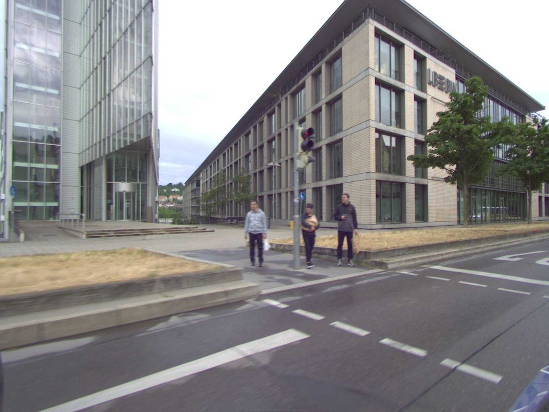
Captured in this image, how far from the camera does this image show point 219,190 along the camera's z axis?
176 feet

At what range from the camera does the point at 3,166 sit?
45.8 meters

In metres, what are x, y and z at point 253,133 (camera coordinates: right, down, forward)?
(-3.30, -11.24, 55.04)

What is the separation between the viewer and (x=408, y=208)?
27.4 metres

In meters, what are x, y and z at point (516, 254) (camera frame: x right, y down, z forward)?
(8.23, 1.57, 11.47)

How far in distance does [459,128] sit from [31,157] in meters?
36.9

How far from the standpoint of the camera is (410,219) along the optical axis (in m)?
27.5

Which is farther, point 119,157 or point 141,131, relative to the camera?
point 119,157

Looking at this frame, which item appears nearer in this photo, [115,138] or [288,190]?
[115,138]

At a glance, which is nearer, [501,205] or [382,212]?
[382,212]

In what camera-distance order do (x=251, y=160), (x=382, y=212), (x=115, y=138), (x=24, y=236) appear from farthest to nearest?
1. (x=251, y=160)
2. (x=115, y=138)
3. (x=382, y=212)
4. (x=24, y=236)

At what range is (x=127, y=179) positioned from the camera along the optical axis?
1353 inches

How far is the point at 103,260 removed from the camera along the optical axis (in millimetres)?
7240

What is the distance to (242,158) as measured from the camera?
62.1 metres

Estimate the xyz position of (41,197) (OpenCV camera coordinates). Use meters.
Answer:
(-22.78, -0.80, 33.50)

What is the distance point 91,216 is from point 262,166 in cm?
2299

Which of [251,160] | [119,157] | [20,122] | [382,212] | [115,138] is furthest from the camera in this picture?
[251,160]

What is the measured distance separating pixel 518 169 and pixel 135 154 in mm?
36730

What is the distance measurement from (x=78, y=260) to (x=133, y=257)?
1.09 meters

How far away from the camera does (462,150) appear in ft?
71.7

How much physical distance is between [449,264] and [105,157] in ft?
104

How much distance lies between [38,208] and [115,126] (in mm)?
19300

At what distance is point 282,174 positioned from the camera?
41814 millimetres
